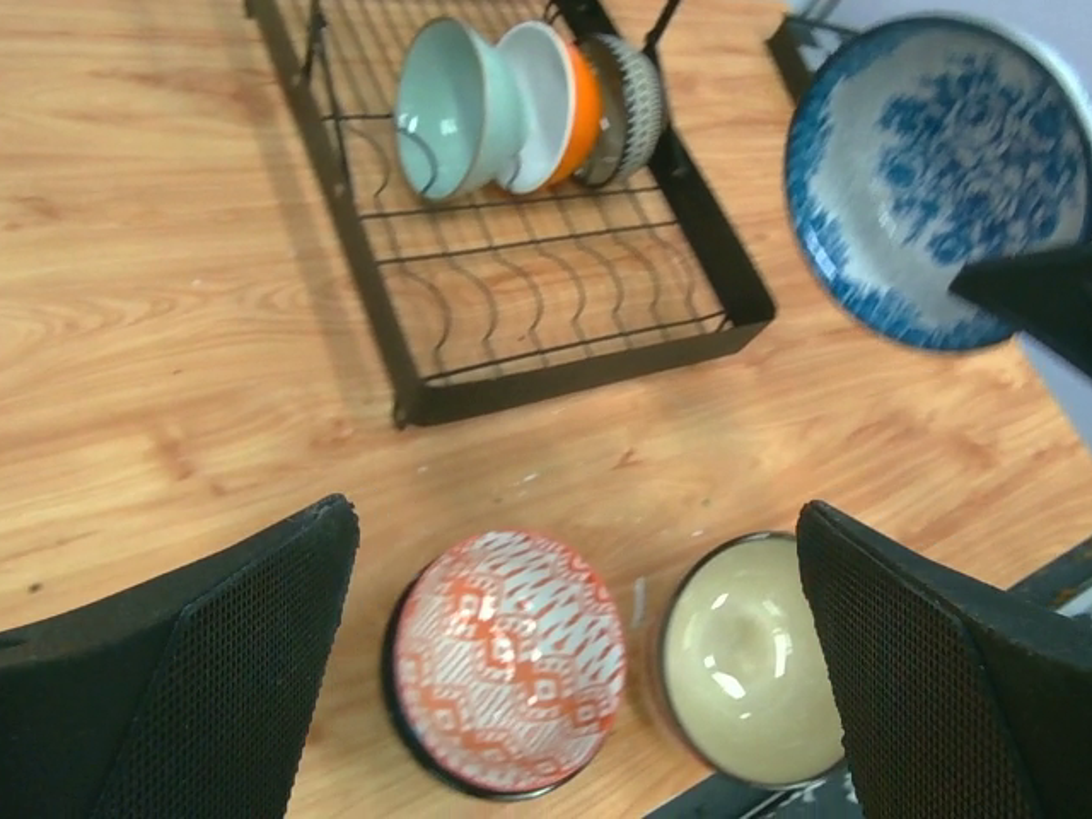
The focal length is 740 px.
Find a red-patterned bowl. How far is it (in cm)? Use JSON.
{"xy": [507, 638], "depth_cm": 39.1}
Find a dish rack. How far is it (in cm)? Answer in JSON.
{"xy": [562, 290], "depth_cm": 56.5}
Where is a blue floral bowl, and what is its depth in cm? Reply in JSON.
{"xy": [944, 144], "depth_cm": 26.9}
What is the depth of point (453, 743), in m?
0.340
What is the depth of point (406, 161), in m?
0.539
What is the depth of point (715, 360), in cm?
59.5
